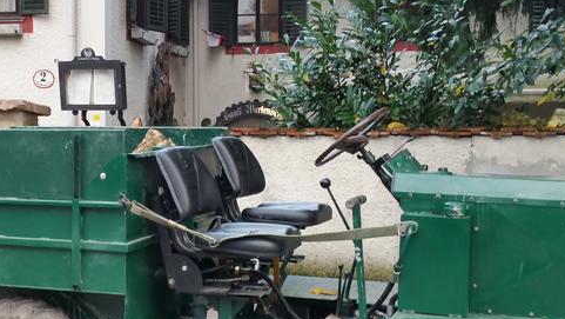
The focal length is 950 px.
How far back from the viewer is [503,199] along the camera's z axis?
4.18 meters

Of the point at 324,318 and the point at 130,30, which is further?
the point at 130,30

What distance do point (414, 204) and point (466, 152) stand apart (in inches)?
157

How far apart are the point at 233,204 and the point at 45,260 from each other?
1.43m

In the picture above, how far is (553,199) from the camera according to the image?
4133 mm

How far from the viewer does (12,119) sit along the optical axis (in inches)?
343

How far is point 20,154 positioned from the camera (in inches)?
180

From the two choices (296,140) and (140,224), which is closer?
(140,224)

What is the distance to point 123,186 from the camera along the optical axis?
4.47m

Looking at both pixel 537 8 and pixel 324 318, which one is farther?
pixel 537 8

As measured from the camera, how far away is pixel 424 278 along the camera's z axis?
4.19 meters

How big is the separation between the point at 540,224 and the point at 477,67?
4873 millimetres

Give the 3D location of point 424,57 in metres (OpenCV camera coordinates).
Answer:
(1.32, -0.96, 9.16)

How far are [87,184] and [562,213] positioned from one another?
83.5 inches

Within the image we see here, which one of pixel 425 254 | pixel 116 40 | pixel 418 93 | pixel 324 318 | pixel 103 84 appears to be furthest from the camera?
pixel 116 40

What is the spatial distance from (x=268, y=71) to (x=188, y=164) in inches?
195

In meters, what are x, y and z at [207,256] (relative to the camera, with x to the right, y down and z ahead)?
(-0.37, 0.47, 4.67)

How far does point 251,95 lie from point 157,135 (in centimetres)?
1111

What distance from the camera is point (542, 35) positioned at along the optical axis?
859cm

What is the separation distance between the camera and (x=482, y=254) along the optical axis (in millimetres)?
4208

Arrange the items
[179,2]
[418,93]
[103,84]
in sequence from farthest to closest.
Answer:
1. [179,2]
2. [418,93]
3. [103,84]

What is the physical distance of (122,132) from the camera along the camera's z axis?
14.8 feet

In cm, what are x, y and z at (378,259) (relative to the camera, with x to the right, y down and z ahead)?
(80, 84, 822)
